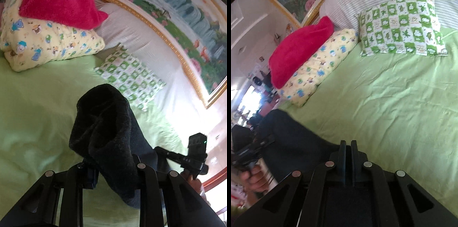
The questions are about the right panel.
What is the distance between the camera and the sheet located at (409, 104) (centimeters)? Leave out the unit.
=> 18.7
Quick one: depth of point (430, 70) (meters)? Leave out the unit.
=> 0.187
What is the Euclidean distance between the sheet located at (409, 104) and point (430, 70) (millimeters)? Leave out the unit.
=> 119
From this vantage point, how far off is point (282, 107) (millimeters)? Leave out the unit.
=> 560
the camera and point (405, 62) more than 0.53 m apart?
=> nope
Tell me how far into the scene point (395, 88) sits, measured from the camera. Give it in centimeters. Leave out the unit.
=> 23.1
